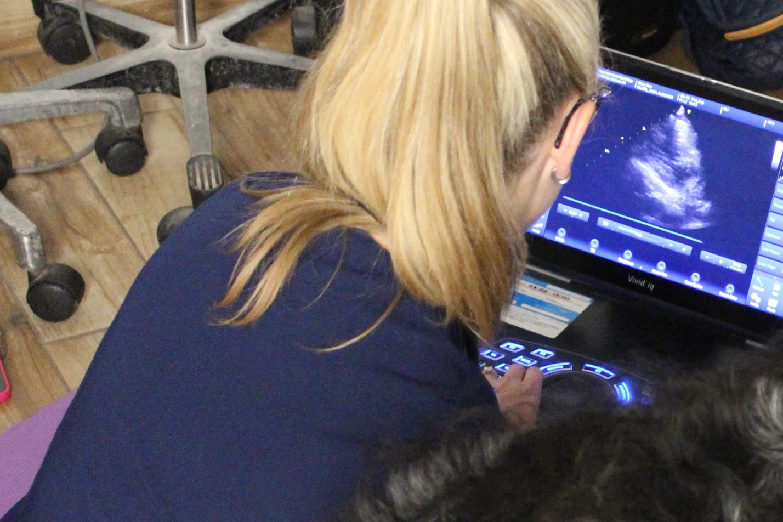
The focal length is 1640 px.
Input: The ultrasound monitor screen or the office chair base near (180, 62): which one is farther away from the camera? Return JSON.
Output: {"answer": "office chair base"}
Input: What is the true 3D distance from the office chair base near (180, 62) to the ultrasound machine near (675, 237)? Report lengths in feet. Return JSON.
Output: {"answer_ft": 2.7}
